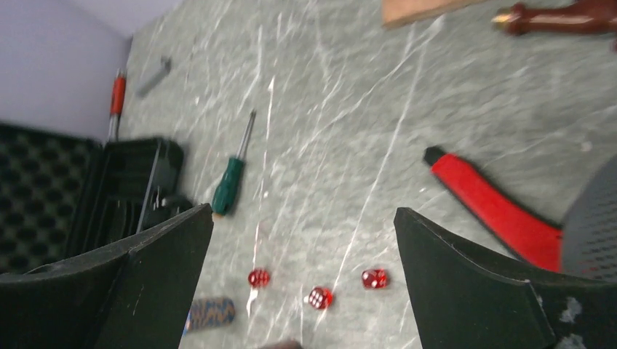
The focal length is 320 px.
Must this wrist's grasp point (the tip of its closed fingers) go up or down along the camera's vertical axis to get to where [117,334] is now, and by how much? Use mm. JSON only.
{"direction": "down", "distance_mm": 22}

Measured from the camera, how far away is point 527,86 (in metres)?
0.277

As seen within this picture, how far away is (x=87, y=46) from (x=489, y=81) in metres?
0.893

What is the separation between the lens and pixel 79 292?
6.6cm

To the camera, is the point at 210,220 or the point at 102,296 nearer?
the point at 102,296

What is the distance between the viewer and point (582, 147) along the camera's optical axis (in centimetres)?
24.5

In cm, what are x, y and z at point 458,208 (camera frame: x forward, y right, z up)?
(28.5, 13.0, -3.2)

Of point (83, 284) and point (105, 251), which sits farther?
point (105, 251)

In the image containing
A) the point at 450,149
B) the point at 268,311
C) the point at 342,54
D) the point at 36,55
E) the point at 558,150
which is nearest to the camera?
the point at 558,150

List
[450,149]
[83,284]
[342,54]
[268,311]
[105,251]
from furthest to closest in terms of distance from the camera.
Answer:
[342,54] > [268,311] > [450,149] > [105,251] > [83,284]

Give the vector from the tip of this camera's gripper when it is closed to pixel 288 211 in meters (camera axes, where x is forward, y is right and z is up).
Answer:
(0.242, -0.026, -0.029)

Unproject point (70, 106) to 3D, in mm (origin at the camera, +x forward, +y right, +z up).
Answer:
(730, -570, 156)

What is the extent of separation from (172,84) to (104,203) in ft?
0.884

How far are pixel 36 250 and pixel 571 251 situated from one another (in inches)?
31.01

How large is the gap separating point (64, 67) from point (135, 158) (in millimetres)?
342

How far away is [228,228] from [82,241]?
0.357m

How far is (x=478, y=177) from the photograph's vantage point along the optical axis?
0.867 ft

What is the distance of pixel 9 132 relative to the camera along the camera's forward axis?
1.934 ft

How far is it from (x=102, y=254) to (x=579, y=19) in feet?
1.147

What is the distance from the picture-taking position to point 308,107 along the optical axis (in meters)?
0.415

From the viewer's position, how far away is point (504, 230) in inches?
9.57

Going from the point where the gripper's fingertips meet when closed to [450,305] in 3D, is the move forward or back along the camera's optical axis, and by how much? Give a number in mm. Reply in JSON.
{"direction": "back", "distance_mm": 61}

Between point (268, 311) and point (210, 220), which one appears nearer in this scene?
point (210, 220)

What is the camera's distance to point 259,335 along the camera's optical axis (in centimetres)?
37.2

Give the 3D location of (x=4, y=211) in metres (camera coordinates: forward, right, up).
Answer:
(0.577, -0.571, -0.071)

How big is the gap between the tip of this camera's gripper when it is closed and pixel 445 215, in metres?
0.190

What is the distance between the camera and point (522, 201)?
0.259 m
